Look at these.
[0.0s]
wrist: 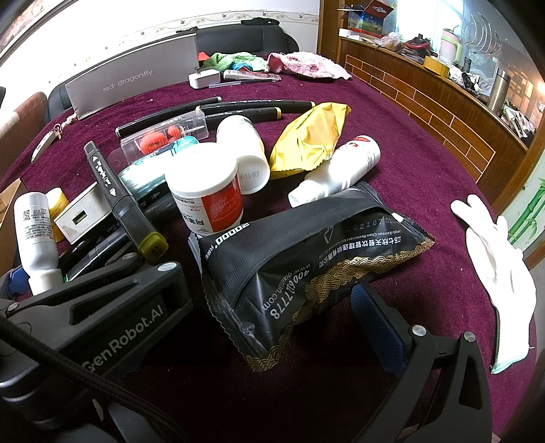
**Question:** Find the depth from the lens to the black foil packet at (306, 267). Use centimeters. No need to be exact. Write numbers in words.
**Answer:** Nine centimetres

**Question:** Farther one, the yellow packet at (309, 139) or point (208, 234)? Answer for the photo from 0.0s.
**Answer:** The yellow packet at (309, 139)

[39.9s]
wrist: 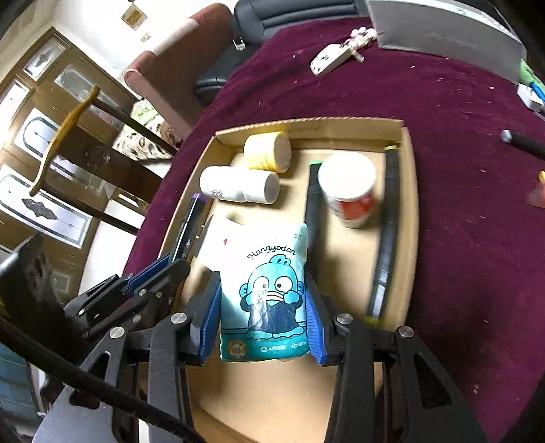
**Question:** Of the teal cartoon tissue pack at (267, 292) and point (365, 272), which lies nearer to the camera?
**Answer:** The teal cartoon tissue pack at (267, 292)

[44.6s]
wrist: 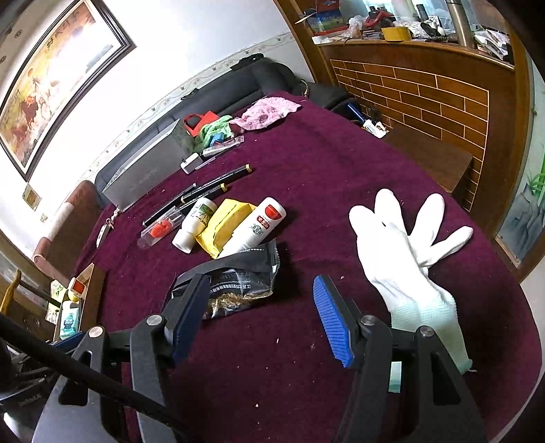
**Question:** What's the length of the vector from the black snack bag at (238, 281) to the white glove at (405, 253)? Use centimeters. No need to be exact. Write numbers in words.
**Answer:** Fourteen centimetres

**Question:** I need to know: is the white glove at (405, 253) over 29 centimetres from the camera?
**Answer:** No

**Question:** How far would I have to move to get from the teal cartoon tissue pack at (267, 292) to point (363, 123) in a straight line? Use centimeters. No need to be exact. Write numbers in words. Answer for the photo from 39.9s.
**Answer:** Fifteen centimetres

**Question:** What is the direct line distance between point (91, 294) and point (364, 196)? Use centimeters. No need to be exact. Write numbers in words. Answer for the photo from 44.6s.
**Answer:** Fifty centimetres

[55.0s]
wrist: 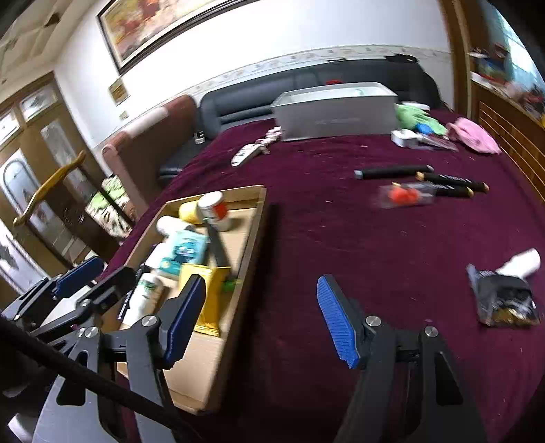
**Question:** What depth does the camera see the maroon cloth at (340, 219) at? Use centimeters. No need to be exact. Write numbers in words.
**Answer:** Twenty-eight centimetres

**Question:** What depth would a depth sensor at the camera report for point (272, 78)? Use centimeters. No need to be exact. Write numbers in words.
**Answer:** One hundred twenty-eight centimetres

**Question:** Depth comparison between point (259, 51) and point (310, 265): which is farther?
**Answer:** Point (259, 51)

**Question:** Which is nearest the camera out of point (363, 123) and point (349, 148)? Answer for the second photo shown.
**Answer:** Point (363, 123)

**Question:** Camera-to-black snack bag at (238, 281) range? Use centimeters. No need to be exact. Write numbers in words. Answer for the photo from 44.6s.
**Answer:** Eighteen centimetres

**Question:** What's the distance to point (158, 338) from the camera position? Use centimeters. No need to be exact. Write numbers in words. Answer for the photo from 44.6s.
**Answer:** Six centimetres

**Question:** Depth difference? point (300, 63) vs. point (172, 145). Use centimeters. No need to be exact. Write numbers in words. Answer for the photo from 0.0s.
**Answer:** Seventeen centimetres

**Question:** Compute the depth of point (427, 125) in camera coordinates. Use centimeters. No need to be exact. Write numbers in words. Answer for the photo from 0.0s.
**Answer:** Sixty-one centimetres

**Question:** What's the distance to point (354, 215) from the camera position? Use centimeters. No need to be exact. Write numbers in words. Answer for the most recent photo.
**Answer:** Twenty-eight centimetres

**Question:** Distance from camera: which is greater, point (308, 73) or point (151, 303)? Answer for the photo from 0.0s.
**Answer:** Point (308, 73)

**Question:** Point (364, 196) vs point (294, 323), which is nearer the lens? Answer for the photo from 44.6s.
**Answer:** Point (294, 323)

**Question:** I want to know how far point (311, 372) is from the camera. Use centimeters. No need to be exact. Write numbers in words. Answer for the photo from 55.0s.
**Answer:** Sixteen centimetres

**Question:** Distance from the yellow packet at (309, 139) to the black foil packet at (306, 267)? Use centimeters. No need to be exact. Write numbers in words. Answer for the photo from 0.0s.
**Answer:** Eight centimetres

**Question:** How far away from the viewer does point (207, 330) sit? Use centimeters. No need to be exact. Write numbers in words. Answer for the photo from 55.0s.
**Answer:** Twenty centimetres

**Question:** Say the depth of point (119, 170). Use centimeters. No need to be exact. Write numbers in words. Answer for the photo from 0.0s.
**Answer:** Seventeen centimetres

